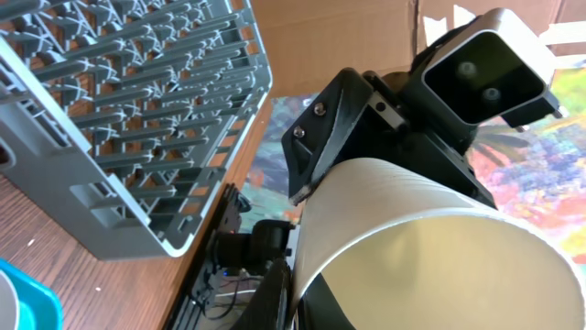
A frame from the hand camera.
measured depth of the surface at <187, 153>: 50cm
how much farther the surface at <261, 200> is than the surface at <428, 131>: 99cm
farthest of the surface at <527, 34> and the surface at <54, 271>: The surface at <54, 271>
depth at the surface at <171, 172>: 46cm
